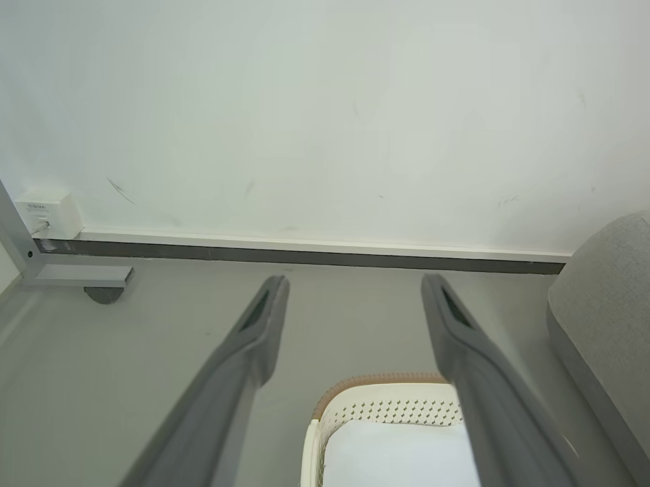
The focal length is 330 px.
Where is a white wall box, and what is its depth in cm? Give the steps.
Pixel: (48, 215)
Edge pixels: (47, 238), (49, 187)
Size in pixels = √((49 − 47)² + (238 − 187)²) = 51 px
Actual size ≈ 10.8 cm
Depth = focal length × actual size / size in pixels = 330 × 10.8 / 51 = 69.9 cm
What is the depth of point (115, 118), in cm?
59.9
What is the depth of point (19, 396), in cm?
51.0
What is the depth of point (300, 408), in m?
0.552
